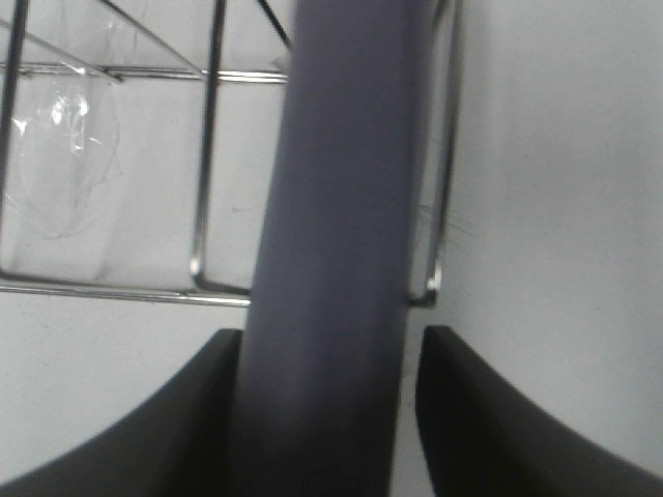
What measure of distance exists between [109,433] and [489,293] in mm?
143

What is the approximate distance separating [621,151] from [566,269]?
0.047m

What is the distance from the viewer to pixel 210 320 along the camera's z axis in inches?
7.82

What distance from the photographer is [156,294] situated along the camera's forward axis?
0.199 meters

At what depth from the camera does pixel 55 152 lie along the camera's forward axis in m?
0.206

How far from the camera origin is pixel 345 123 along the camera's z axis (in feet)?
0.303

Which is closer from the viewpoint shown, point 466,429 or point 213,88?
point 466,429

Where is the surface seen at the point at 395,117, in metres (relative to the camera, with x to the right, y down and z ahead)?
(0.012, -0.021, 0.094)

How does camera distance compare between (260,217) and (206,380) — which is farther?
(260,217)

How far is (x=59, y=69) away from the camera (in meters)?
0.208

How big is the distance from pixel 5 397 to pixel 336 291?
0.176 meters

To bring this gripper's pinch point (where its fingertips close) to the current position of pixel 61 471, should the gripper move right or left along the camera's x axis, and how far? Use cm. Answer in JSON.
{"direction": "left", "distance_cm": 3.4}

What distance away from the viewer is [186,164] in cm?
20.3

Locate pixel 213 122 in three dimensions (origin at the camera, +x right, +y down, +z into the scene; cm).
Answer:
(-4.6, -4.2, 20.3)

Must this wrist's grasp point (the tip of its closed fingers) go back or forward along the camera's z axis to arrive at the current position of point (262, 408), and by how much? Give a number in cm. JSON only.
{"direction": "back", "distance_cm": 3.0}

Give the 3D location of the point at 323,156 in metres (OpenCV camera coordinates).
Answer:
(-0.001, -0.013, 0.092)

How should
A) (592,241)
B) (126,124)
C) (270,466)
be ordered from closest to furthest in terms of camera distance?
(270,466)
(592,241)
(126,124)

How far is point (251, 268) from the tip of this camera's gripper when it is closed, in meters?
0.085

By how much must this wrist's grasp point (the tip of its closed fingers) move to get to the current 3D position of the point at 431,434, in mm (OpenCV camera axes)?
(21, 12, -9)

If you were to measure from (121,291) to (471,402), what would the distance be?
0.504ft

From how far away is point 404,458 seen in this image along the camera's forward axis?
187mm

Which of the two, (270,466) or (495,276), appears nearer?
(270,466)

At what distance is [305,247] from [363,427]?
3.2 cm

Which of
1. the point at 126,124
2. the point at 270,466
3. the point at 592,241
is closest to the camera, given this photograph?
the point at 270,466

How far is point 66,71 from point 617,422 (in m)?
0.243

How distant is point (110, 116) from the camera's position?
0.679 ft

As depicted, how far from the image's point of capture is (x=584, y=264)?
0.186m
